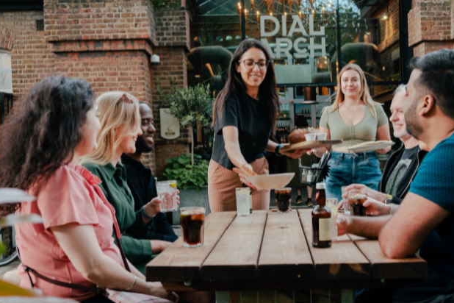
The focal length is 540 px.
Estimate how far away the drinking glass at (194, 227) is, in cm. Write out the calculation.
Edges: (192, 206), (192, 247)
Real size ≈ 17.7 cm
Size in pixels = 247 − 206 = 41 px
Distance = focal length × real size / size in pixels = 540 × 17.7 / 41 = 233.1 cm
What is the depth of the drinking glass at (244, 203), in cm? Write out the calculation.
Edges: (243, 187), (245, 216)
Real size ≈ 17.5 cm
Size in pixels = √((245 − 243)² + (216 − 187)²) = 29 px
Distance = focal length × real size / size in pixels = 540 × 17.5 / 29 = 325.9 cm
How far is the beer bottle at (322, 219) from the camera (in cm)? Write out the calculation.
Edges: (321, 182), (323, 248)
Real size ≈ 27.2 cm
Size in pixels = √((323 − 321)² + (248 − 182)²) = 66 px
Distance = focal length × real size / size in pixels = 540 × 27.2 / 66 = 222.5 cm
